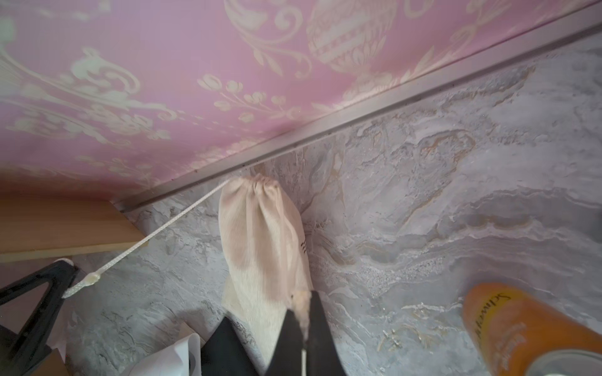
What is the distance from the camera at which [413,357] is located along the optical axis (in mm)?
232

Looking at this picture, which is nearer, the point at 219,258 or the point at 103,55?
the point at 103,55

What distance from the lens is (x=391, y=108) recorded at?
27.7cm

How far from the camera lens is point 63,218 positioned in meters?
0.399

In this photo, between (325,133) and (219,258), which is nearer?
(325,133)

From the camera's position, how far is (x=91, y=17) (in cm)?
14.7

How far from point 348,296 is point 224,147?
0.292 m

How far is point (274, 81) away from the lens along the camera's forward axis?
23.8 centimetres

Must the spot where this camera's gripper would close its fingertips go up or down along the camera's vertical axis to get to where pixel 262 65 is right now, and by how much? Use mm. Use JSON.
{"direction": "up", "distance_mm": 163}

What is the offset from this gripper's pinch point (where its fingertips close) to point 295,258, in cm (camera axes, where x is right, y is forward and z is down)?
(-0.7, 12.7, 2.2)

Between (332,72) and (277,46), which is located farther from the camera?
(332,72)

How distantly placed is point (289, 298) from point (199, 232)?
0.830 ft

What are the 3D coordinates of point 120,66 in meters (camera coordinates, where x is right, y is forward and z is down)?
(-0.159, 0.186, -0.097)

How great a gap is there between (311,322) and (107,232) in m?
0.516

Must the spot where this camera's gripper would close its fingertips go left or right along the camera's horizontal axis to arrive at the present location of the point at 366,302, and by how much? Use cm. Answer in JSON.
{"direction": "right", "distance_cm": 7.9}

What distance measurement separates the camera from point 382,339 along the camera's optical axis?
24.6 cm

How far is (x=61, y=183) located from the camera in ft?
1.262

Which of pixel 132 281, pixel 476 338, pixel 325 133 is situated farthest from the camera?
pixel 132 281

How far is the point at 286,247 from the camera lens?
0.227 meters

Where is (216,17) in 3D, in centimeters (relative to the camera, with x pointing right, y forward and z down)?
(-6.5, 16.2, -12.0)

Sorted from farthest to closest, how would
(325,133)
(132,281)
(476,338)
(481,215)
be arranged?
(132,281) > (325,133) > (481,215) > (476,338)

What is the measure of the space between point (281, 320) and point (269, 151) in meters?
0.230

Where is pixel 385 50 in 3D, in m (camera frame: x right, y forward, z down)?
(0.090, 0.226, -0.134)

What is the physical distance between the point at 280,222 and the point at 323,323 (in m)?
0.164

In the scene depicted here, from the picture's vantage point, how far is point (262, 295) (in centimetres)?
22.2

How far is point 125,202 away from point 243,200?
43.8 cm

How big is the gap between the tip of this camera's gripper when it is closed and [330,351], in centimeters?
3.4
